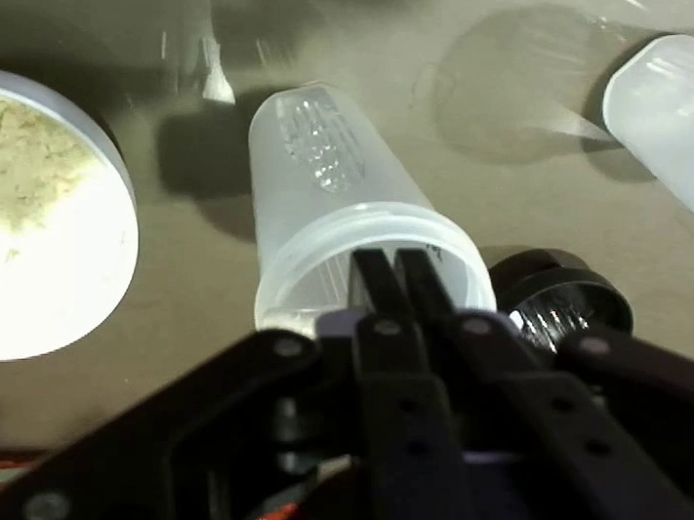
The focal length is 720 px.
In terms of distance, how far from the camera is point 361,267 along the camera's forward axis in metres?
0.16

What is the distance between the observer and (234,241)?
45.3cm

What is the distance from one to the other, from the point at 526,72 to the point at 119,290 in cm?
26.5

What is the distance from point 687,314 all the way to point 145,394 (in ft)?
1.32

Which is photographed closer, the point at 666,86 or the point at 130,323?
the point at 666,86

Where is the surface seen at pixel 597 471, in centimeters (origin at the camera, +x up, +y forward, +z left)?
(-2.5, 8.9, -2.9)

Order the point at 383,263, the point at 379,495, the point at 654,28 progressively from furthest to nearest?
the point at 654,28 > the point at 383,263 > the point at 379,495

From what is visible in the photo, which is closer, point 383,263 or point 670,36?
point 383,263

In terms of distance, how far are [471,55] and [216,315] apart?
0.763 feet

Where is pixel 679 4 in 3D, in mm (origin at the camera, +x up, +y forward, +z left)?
(146, 426, -188)

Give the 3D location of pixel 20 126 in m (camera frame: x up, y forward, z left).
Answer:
(0.065, 0.333, 0.159)

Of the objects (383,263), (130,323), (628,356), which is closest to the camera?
(628,356)

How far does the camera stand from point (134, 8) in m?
0.36

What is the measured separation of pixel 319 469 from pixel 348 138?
22.5 cm

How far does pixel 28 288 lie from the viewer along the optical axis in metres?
0.37

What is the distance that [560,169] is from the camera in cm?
47.0

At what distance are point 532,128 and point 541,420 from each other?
376 mm

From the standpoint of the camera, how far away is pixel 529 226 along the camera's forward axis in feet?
1.61

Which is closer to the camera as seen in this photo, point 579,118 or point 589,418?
point 589,418

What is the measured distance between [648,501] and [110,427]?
67 mm

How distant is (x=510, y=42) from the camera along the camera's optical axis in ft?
1.37

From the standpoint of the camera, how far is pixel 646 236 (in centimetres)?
51.4

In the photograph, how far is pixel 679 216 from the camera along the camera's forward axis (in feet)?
1.67
